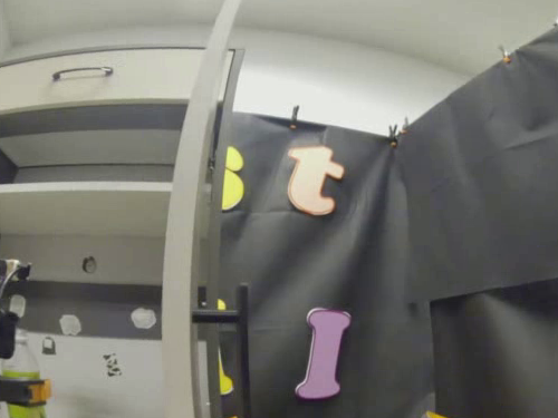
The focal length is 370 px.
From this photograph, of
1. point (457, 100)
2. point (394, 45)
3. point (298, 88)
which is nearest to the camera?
point (457, 100)

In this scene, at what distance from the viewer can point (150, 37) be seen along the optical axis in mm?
1728

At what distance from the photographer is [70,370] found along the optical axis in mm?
543

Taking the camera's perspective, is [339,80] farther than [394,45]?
No

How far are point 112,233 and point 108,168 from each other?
190 mm

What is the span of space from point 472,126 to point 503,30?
151.3 centimetres

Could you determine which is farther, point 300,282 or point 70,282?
point 300,282

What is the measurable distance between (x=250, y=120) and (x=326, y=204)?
431mm

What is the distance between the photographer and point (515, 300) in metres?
0.654

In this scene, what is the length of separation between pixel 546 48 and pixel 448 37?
4.890 ft

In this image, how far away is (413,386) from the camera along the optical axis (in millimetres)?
897

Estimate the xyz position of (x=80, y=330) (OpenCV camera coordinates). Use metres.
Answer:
(-0.394, 0.239, 0.582)

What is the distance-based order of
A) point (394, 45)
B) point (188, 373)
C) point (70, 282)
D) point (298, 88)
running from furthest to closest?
point (394, 45) > point (298, 88) > point (70, 282) > point (188, 373)

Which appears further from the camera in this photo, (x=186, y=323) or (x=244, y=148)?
(x=244, y=148)

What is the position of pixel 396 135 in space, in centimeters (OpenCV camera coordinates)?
(44.5, -34.2, 132.8)

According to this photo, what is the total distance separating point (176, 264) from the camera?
0.615ft

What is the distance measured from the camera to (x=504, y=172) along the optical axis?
739 millimetres

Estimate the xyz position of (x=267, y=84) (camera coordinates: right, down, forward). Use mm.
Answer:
(-60, -577, 1373)

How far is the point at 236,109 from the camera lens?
4.152 feet

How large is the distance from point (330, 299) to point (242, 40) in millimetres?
1521

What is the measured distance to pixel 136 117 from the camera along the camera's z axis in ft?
1.925

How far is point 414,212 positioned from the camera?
1.104m

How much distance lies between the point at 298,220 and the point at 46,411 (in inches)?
35.49
